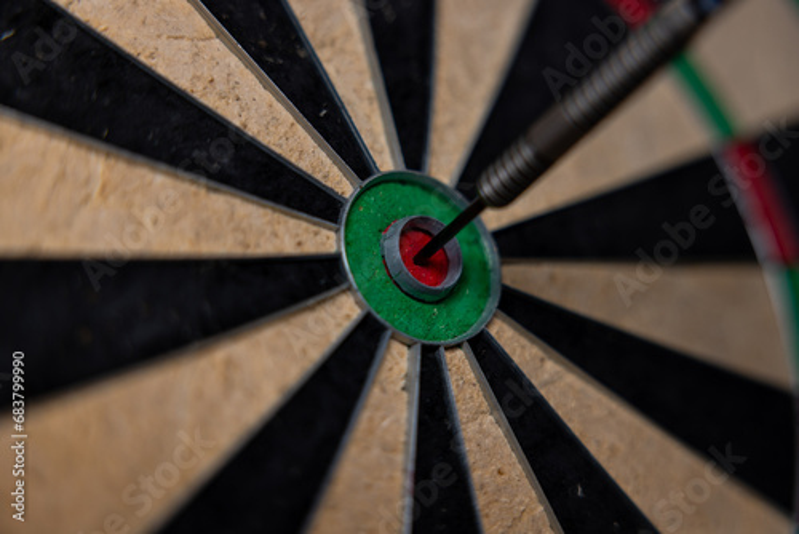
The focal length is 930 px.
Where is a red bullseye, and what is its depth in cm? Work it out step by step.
Location: (425, 272)
Endpoints: (392, 223), (448, 293)
Size in the image = sqrt((448 - 392)^2 + (293 - 223)^2) = 90 px
Physical size ≈ 1.5 cm
Depth = focal length * physical size / size in the image = 930 * 1.5 / 90 = 15.5 cm
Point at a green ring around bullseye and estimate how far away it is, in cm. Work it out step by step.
Location: (377, 280)
Endpoints: (363, 184), (473, 334)
Size in the image = sqrt((473 - 363)^2 + (334 - 184)^2) = 186 px
Physical size ≈ 3.1 cm
Depth = focal length * physical size / size in the image = 930 * 3.1 / 186 = 15.5 cm
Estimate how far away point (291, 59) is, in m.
0.15
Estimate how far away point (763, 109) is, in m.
0.21
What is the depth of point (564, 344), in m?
0.16
